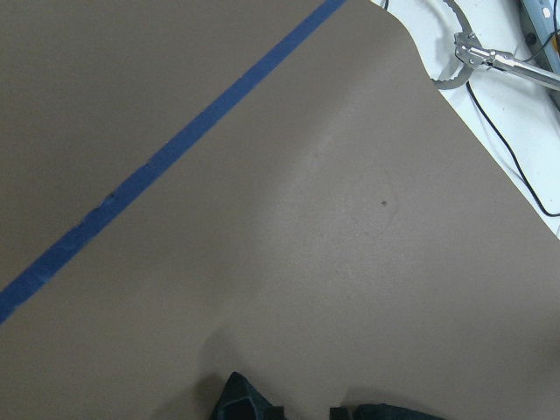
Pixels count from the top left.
farther from camera: point [262, 91] or point [165, 203]?
(1) point [165, 203]
(2) point [262, 91]
-> (2) point [262, 91]
What's the distance to point [439, 228] from the camera position?
(1) 6.7 inches
(2) 11.8 inches
-> (2) 11.8 inches
Which one is closer to the lens, point [165, 143] or point [400, 90], in this image?
(1) point [165, 143]
(2) point [400, 90]
-> (1) point [165, 143]
depth from camera for point [472, 224]
(1) 26.0 inches
(2) 12.4 inches
-> (2) 12.4 inches
What depth does the camera see point [224, 108] at?
(1) 9.4 inches
(2) 20.2 inches
-> (1) 9.4 inches
Using depth, how far is point [165, 143] from point [439, 228]?
(1) 15.4 inches
(2) 4.1 inches
(3) 7.9 inches
-> (3) 7.9 inches
How far apart are point [224, 108] and point [472, 224] in real space, point to point?
(1) 16.4 inches
(2) 8.2 inches
(3) 32.6 inches
-> (2) 8.2 inches
